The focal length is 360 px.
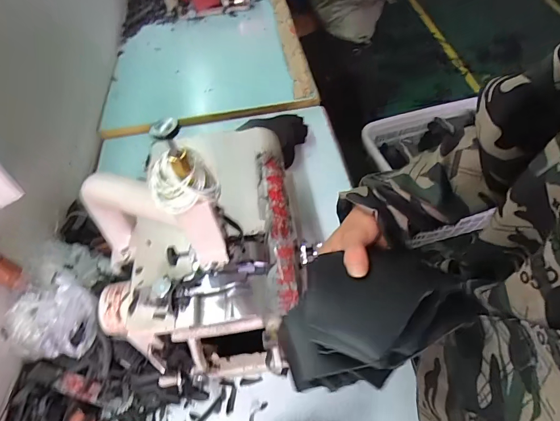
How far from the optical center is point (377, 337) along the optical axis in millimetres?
293

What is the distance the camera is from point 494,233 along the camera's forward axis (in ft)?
1.07

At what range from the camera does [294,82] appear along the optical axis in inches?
37.85

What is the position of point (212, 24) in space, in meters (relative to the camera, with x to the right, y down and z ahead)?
(-0.209, -0.577, 1.125)

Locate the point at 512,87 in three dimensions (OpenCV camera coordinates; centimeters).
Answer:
(19.1, -10.1, 29.8)

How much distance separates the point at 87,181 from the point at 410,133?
1387 mm

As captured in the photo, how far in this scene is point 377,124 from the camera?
1.48 meters

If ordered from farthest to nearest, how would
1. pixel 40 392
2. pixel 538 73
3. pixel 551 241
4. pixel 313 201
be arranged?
pixel 313 201 > pixel 40 392 > pixel 538 73 > pixel 551 241

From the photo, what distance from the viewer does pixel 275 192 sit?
1.764ft

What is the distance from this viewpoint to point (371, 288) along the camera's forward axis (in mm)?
326

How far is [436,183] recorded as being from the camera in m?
0.39

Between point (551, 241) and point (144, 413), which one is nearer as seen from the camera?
point (551, 241)

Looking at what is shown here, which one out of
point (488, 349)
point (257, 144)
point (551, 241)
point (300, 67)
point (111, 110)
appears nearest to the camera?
point (551, 241)

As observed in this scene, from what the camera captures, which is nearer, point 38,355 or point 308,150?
point 38,355

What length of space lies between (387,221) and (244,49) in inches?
36.16

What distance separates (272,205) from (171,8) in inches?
37.08

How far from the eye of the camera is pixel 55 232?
641 mm

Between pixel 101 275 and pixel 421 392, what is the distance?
453mm

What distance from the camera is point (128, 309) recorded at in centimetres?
44.1

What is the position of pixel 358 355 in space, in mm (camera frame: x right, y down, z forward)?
(63, 116, 290)

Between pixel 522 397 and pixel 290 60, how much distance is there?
995mm

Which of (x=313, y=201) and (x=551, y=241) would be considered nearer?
(x=551, y=241)

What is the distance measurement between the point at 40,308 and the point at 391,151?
47.90 inches
